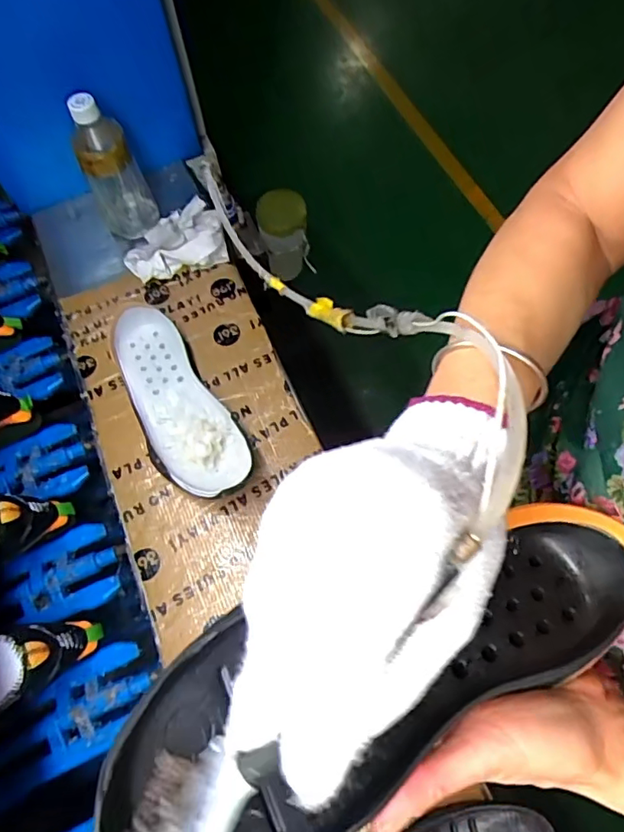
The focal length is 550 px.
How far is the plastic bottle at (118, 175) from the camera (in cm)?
71.0
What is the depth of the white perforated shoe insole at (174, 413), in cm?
63.2
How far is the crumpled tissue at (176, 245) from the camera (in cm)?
74.3
